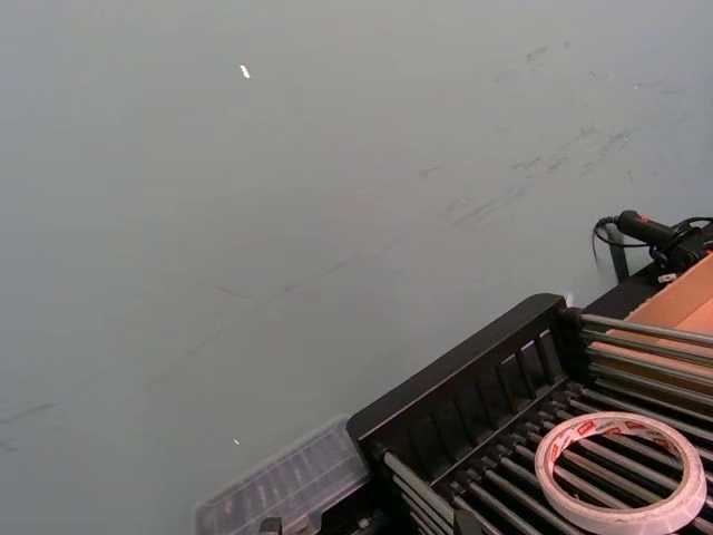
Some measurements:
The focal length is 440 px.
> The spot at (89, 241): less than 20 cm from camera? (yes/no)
no
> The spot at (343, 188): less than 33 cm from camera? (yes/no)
no
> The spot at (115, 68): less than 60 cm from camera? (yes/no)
yes
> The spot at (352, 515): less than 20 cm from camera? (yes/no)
no
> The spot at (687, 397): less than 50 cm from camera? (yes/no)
yes
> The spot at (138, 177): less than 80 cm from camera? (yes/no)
yes
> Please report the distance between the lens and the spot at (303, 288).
I'd say 43.7 cm.
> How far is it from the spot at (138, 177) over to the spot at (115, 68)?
About 8.3 cm, straight-line.
